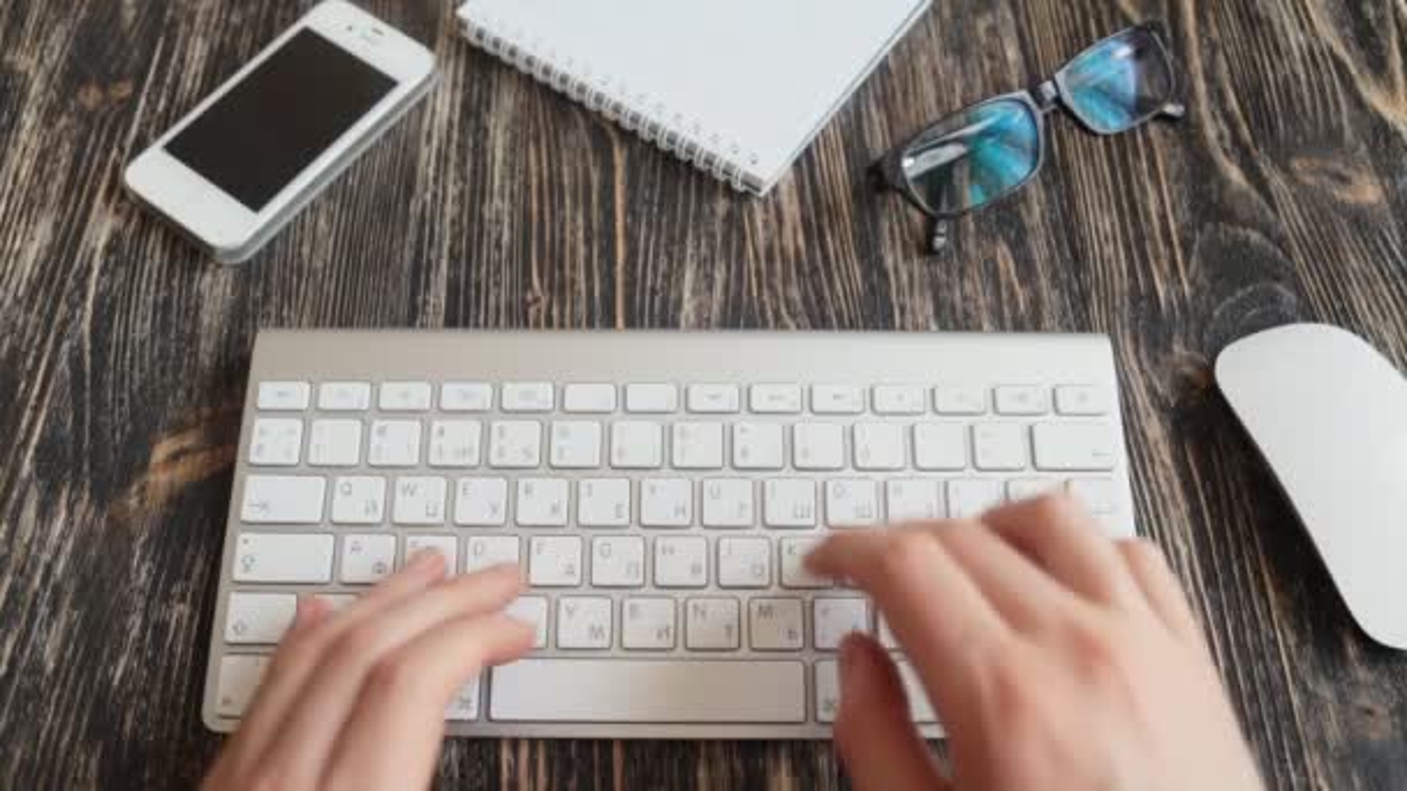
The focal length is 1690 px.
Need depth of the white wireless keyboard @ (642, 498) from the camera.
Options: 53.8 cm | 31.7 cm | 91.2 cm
53.8 cm
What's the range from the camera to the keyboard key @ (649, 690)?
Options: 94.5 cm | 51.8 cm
51.8 cm
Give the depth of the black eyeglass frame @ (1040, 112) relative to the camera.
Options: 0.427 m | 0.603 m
0.603 m
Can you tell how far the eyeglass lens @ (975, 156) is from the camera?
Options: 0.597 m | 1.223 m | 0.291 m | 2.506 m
0.597 m
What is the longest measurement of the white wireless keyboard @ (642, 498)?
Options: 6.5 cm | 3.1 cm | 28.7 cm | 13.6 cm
28.7 cm
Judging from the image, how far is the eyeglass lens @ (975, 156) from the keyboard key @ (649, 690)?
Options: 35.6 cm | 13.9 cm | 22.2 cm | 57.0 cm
22.2 cm
